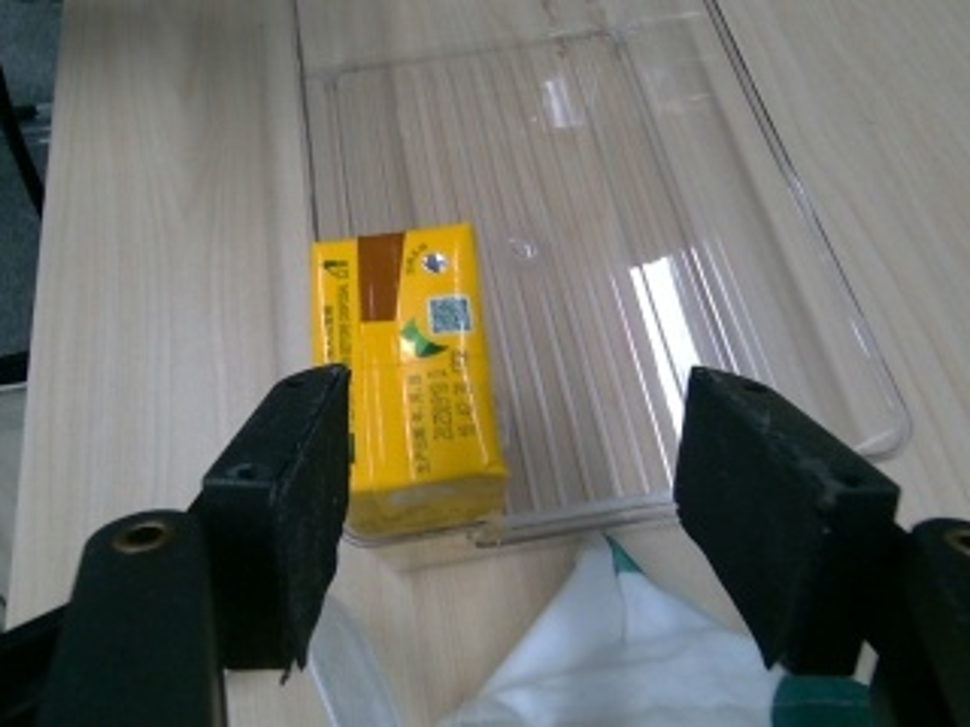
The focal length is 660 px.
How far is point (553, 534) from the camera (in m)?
0.240
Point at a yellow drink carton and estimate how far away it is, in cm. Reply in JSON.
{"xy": [416, 377], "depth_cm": 14.4}
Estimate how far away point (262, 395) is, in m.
0.268
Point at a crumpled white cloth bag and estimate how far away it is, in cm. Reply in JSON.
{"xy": [568, 670], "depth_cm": 19.0}
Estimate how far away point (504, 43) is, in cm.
34.4
